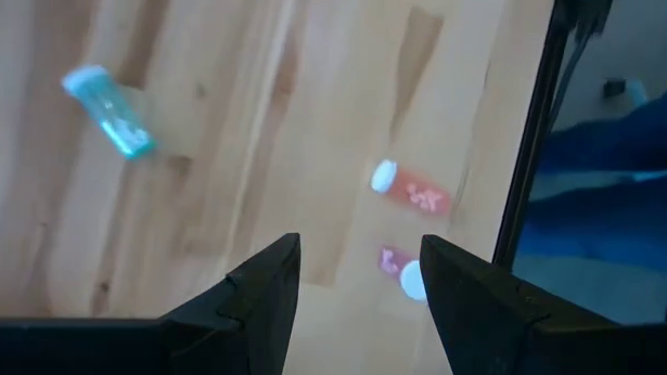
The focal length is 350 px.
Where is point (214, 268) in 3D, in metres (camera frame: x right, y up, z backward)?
(-0.095, -0.065, -0.280)

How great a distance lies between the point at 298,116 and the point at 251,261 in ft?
0.72

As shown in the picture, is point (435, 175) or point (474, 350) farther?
point (435, 175)

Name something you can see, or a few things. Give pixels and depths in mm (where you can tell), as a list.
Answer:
- pink bottle (397, 271)
- salmon-red bottle (414, 195): 313 mm

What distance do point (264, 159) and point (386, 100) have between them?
11.7cm

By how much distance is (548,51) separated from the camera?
0.34m

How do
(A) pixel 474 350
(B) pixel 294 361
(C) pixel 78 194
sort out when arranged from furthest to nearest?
(B) pixel 294 361 > (C) pixel 78 194 > (A) pixel 474 350

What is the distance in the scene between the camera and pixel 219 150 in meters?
0.28

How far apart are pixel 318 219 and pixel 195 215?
98 millimetres

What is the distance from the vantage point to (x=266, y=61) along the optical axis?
0.28m

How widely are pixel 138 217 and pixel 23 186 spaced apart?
78 millimetres

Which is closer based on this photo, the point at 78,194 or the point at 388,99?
the point at 78,194

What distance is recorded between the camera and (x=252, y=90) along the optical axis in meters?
0.28

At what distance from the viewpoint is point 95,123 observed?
256 millimetres

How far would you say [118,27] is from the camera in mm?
256

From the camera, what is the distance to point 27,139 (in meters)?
0.25

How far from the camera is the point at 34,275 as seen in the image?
9.95 inches

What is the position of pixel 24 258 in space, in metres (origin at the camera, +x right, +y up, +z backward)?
(-0.223, -0.051, -0.251)
